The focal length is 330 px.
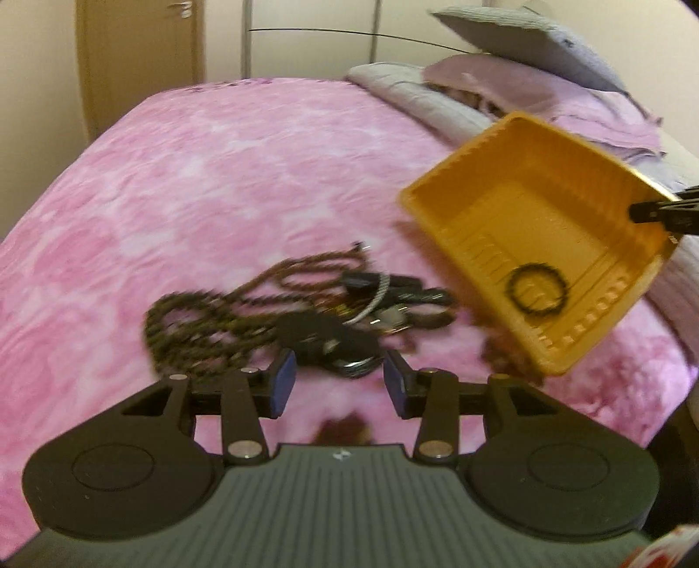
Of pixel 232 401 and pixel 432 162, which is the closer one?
pixel 232 401

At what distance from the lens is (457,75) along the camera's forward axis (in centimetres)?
66.7

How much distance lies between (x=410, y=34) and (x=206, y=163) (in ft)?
7.306

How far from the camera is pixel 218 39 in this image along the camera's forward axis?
1.581 m

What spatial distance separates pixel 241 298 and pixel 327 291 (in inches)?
2.84

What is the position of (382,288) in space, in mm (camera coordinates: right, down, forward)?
(31, 9, 250)

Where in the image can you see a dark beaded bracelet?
(538,288)

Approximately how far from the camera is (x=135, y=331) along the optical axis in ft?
0.691

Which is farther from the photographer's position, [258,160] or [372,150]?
[372,150]

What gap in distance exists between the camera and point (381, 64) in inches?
42.21

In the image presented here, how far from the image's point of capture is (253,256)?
0.305 metres

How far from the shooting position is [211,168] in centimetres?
46.8

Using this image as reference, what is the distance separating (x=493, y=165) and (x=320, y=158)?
0.963ft

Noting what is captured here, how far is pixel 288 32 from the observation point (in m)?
1.711

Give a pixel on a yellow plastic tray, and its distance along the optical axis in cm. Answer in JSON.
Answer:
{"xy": [515, 214], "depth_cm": 34.6}

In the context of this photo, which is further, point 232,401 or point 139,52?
point 139,52

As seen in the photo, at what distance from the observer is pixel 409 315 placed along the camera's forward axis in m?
0.263

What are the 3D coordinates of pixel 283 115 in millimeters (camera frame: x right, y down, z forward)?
(-146, -403, 736)

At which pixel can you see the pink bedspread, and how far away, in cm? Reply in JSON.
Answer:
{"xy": [218, 175], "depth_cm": 45.1}

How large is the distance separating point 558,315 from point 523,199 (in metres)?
0.162
